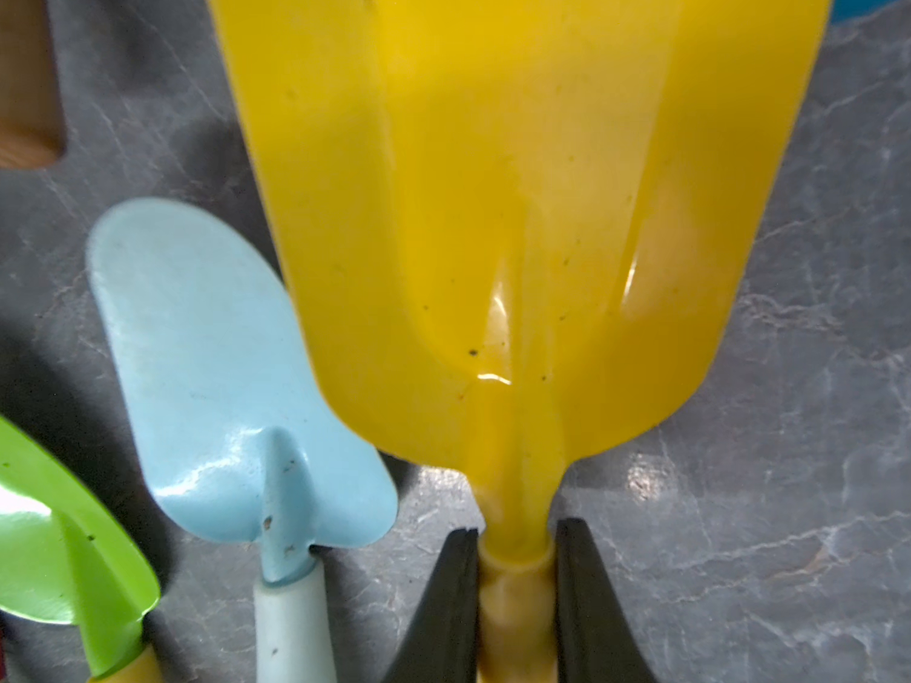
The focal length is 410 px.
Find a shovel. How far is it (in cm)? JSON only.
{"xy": [258, 469], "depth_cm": 11.7}
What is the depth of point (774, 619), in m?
0.111
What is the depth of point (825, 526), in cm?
10.2
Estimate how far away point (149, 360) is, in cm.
10.0
